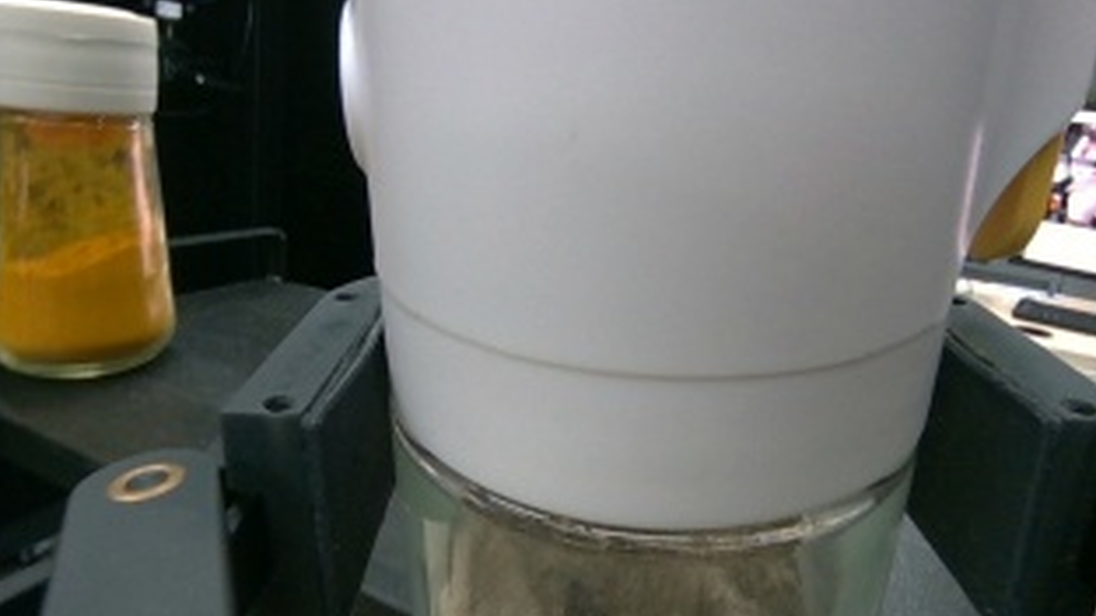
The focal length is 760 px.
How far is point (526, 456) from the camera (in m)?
0.061
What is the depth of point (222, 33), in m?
1.411
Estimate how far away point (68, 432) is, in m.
0.239
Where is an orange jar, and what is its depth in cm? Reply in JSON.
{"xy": [71, 187], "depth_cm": 26.3}
